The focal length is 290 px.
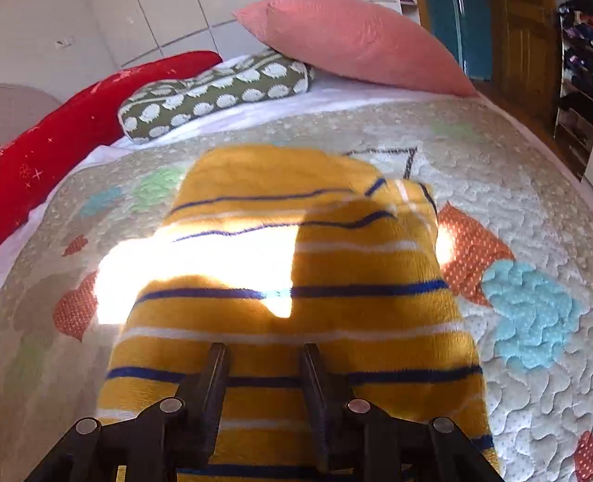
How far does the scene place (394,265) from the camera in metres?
0.132

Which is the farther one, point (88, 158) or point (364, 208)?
point (88, 158)

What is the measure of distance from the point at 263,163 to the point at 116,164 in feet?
1.228

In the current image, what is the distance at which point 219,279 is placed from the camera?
143mm

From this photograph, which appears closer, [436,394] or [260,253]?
[436,394]

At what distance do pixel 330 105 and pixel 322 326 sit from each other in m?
0.423

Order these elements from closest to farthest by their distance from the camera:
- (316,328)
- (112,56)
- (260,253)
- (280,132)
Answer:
(316,328)
(260,253)
(280,132)
(112,56)

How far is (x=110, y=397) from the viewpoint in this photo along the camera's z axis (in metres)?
0.100

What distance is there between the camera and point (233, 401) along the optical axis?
10.1 centimetres

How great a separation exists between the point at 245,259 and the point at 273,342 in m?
0.049

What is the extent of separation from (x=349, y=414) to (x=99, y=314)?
25.1 cm

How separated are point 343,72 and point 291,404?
52.1 cm

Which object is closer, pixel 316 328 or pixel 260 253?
pixel 316 328

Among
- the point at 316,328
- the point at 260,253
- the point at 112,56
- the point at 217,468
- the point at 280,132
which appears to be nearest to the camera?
the point at 217,468

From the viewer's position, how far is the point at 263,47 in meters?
1.649

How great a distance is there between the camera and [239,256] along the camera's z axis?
0.151m

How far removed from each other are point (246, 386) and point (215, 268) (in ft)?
0.214

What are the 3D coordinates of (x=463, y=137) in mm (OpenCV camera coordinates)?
(212, -135, 300)

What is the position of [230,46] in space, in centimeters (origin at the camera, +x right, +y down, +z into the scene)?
(-40.5, -139.6, 164.0)

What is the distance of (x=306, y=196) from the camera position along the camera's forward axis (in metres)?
0.184

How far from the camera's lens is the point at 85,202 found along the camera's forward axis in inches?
15.61

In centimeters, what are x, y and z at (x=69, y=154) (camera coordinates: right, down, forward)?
(-54.1, -23.6, 51.4)

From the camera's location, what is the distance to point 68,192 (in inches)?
17.18
